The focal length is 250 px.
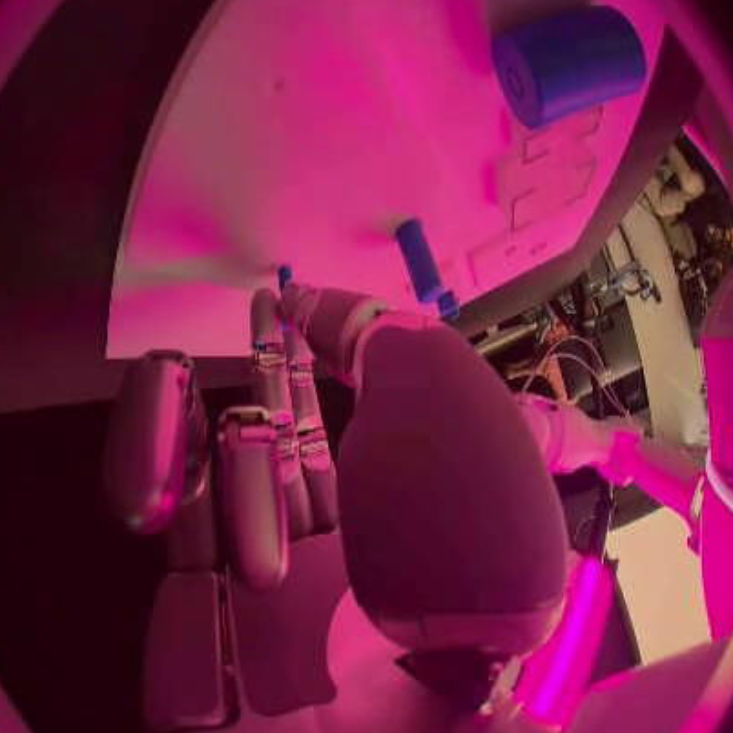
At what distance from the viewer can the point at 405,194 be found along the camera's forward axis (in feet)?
0.399

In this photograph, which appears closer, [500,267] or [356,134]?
[356,134]

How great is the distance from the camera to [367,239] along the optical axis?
144 mm

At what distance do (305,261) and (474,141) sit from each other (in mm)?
108

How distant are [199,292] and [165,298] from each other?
0.021 metres

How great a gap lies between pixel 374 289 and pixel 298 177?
125 mm

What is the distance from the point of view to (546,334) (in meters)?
1.340

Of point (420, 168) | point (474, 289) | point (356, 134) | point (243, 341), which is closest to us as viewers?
point (356, 134)

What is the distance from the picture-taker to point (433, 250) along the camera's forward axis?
191mm

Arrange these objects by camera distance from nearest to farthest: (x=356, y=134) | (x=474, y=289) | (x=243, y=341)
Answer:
1. (x=356, y=134)
2. (x=243, y=341)
3. (x=474, y=289)

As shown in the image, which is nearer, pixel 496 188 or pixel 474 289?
pixel 496 188

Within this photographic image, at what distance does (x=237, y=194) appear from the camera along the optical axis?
8.2 centimetres

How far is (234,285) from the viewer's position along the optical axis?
133mm

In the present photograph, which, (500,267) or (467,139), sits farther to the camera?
(500,267)

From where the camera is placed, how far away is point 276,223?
10.5 centimetres

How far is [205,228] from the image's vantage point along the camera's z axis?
0.087 m

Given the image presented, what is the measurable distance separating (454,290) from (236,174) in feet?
0.859

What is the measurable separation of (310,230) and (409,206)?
57 mm

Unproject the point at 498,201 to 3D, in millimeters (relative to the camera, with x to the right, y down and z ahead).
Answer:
(93, -93, 146)

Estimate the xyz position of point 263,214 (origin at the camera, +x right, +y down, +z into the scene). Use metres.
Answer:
(-0.045, -0.056, 0.097)

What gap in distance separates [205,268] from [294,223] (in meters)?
0.051

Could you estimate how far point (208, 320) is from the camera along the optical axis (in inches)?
6.12

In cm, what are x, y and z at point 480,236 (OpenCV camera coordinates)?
(9.8, -9.0, 18.8)
